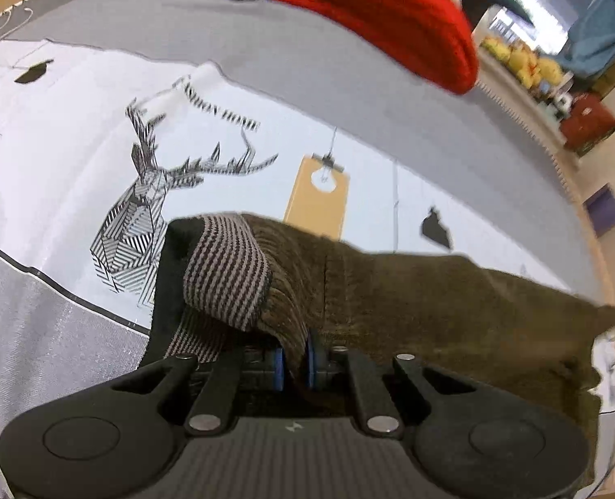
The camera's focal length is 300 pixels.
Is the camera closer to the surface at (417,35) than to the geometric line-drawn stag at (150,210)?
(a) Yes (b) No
b

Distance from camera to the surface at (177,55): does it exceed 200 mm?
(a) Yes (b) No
a

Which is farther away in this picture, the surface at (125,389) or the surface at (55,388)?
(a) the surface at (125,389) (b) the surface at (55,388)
b

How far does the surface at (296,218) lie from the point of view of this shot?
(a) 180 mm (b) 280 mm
b

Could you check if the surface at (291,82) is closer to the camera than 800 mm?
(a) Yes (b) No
a

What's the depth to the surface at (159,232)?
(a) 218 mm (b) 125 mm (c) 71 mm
a

